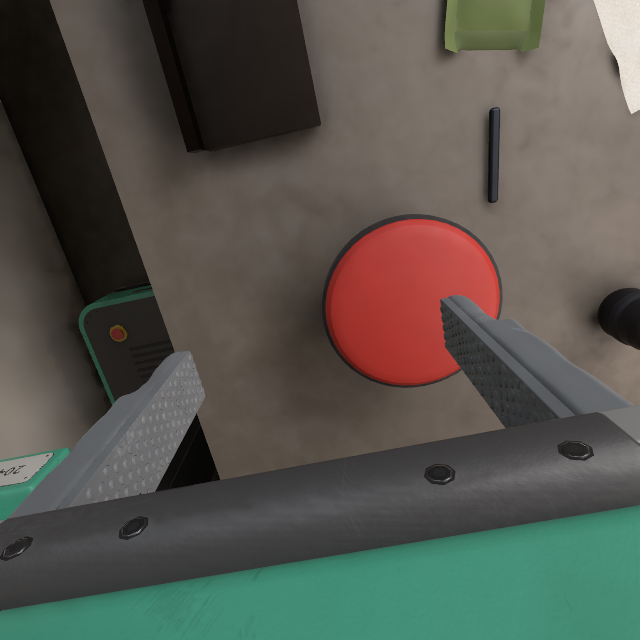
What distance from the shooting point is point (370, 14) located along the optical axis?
46.9 cm

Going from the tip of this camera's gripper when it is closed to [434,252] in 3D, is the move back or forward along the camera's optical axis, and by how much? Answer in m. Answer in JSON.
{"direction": "forward", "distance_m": 0.264}

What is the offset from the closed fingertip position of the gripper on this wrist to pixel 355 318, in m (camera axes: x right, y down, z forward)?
(0.041, -0.015, 0.289)

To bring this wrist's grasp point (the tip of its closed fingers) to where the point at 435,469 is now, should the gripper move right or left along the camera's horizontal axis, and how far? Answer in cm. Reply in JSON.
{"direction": "right", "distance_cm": 1.9}

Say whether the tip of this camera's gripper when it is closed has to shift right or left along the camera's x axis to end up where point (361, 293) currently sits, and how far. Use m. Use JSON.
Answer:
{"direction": "right", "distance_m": 0.047}

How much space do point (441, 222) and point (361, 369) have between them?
19.0 cm

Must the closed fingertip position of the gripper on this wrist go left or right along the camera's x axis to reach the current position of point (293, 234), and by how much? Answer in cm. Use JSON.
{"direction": "left", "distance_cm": 3.4}

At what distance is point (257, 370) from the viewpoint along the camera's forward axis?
61.2 centimetres

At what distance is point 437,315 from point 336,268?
126 millimetres

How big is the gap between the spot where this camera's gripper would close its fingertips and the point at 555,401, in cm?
10.6

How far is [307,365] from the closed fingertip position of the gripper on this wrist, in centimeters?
42.8

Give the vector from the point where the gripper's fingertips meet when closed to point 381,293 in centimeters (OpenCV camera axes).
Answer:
(6.9, -4.3, 27.9)

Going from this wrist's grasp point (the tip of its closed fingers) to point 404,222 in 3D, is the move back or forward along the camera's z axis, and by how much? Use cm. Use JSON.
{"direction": "forward", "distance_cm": 26.2}

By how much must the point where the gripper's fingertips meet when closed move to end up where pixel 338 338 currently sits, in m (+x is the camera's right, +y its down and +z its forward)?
(0.022, 0.009, 0.300)

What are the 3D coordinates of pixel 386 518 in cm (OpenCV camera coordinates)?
(0.9, 2.8, 5.9)

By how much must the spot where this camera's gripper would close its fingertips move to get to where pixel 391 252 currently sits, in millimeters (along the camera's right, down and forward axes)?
(78, -86, 264)

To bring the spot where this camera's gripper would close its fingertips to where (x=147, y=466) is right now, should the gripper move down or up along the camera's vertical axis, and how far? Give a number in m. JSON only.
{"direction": "down", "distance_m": 0.033}

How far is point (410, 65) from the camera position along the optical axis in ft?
1.593

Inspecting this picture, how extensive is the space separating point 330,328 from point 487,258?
19.1 cm

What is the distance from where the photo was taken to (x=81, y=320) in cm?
114.6
